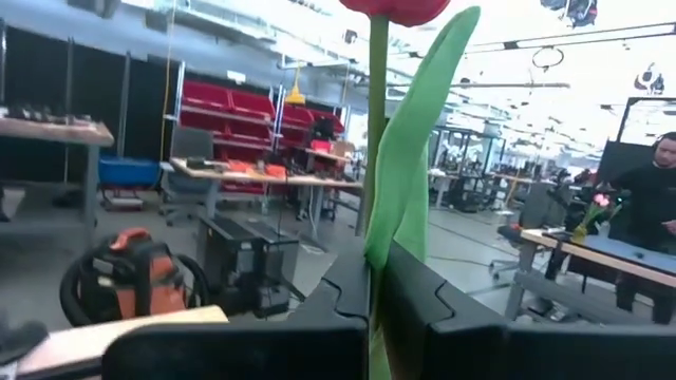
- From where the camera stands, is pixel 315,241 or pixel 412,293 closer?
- Pixel 412,293 is nearer.
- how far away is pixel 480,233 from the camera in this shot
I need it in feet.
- 17.1ft.
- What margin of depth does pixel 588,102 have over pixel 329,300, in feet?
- Something like 15.2ft.
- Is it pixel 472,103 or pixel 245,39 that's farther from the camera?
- Pixel 472,103, I'd say.
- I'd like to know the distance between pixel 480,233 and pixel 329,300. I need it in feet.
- roughly 18.5ft
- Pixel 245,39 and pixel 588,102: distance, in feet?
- About 16.1ft.
